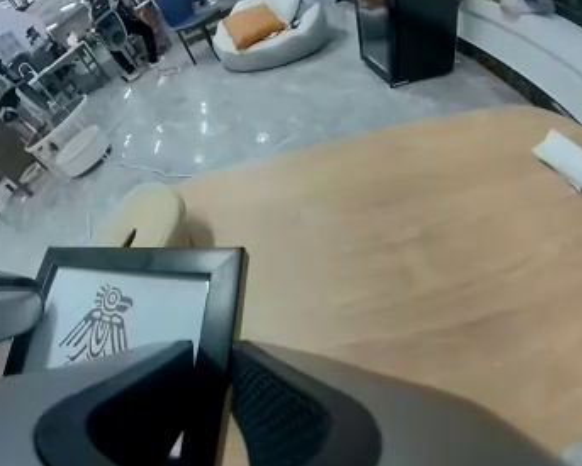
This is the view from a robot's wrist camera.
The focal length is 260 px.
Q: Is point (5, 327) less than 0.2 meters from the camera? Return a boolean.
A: true
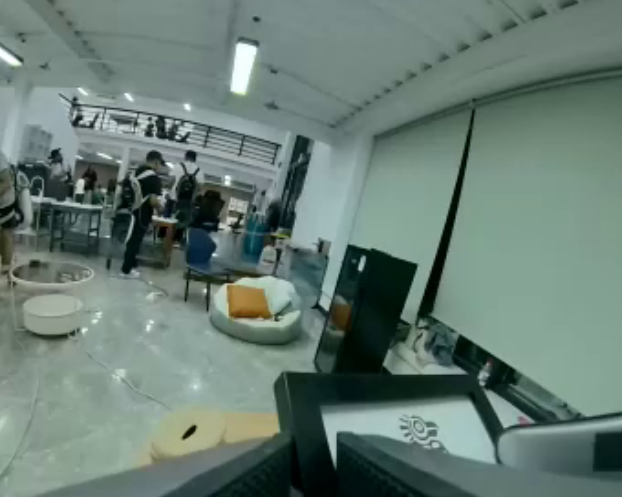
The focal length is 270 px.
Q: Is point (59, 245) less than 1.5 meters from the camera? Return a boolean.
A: false
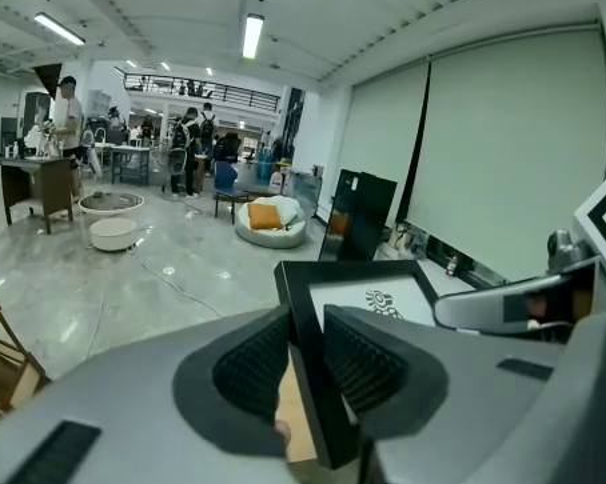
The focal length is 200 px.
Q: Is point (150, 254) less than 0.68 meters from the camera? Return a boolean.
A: false
